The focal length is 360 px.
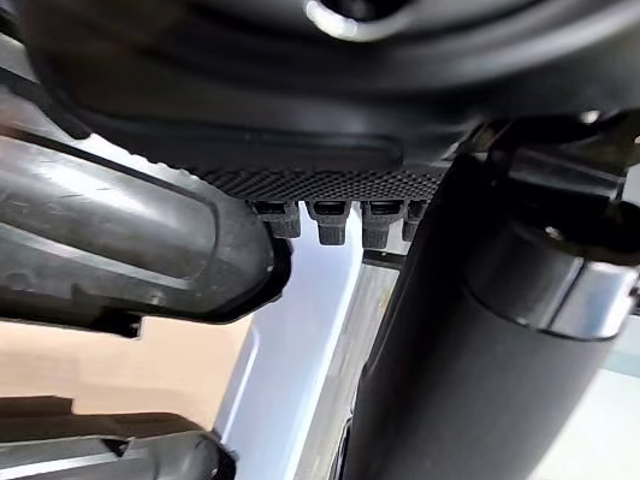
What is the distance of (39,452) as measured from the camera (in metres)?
0.227

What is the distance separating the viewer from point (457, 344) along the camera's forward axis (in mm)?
61

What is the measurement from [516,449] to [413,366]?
0.026 m

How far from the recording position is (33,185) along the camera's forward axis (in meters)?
0.233

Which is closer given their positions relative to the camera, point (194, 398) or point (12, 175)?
point (12, 175)

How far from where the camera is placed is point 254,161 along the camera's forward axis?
7.0 cm

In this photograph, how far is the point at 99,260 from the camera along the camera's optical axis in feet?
0.889

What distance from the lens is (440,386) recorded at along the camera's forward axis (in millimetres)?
66

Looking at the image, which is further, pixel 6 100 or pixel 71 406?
pixel 71 406

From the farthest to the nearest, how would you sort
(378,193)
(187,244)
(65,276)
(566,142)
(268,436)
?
(268,436) → (187,244) → (65,276) → (378,193) → (566,142)

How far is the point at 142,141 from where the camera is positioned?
0.068 m

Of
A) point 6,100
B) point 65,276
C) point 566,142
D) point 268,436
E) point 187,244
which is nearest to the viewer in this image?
point 566,142

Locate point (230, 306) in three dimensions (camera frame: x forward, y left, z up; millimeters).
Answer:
(360, 85, -65)

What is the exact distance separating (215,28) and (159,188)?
269mm

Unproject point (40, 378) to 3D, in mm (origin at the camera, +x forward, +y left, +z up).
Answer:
(244, 175, -88)

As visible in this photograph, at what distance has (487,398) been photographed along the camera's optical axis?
0.062 meters

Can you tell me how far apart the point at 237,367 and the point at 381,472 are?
1.166ft

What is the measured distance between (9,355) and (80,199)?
0.102 meters

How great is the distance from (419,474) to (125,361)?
0.894ft

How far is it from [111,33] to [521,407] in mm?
85

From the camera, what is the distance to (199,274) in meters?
0.333

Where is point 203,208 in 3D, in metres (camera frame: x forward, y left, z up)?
(0.328, 0.097, 0.025)

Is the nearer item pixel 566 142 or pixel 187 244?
pixel 566 142
